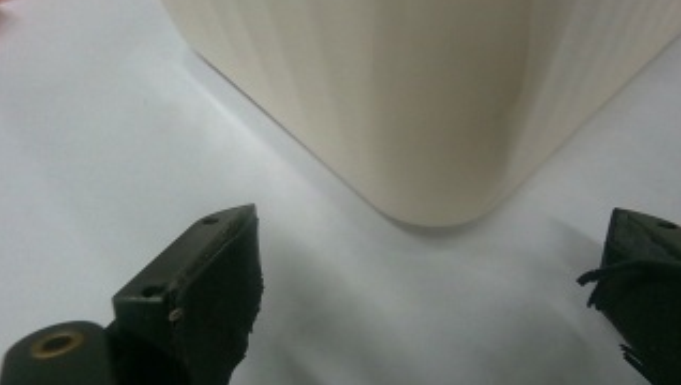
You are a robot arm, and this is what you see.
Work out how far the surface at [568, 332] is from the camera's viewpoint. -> roughly 119 millimeters
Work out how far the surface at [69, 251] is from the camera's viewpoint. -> roughly 144 millimeters
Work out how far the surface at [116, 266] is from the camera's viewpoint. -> roughly 141 millimeters
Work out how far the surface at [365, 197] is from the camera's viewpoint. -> roughly 139 millimeters
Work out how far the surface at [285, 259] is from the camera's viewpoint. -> roughly 137 millimeters
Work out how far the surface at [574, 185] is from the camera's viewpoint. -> roughly 144 millimeters
